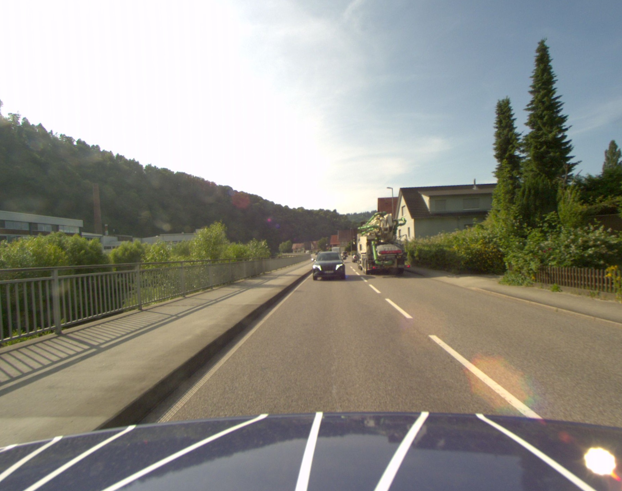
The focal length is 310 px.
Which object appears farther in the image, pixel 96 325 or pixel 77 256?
pixel 77 256

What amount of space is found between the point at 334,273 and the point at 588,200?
785 inches

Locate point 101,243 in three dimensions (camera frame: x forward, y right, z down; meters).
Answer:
(46.78, -30.68, -0.22)

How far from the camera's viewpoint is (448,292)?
11.6 metres

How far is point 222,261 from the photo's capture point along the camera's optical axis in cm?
1563

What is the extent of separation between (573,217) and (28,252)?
4433cm

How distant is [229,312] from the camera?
8.15 metres

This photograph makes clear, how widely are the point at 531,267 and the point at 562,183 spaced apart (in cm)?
1758

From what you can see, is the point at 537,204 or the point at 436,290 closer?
the point at 436,290

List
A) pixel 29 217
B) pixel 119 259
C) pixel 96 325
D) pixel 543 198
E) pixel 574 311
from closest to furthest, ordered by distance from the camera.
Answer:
pixel 96 325 < pixel 574 311 < pixel 543 198 < pixel 119 259 < pixel 29 217

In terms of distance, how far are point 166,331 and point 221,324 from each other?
108 cm

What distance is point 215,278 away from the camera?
43.7ft

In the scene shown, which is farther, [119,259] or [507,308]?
[119,259]

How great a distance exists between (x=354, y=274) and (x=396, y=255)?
637 centimetres

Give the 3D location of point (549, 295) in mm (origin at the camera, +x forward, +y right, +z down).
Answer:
(9215, 7239, 1530)

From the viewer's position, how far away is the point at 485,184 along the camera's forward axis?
39.7 m

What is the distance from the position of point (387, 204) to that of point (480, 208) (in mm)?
23603

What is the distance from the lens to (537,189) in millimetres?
16395

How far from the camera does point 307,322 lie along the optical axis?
24.9 feet

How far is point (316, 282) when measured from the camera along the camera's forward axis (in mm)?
17783

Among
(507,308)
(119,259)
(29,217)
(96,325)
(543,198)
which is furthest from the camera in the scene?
(29,217)

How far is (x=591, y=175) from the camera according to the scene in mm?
25058

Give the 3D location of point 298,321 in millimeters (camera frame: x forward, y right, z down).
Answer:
(7656, -286, 1889)
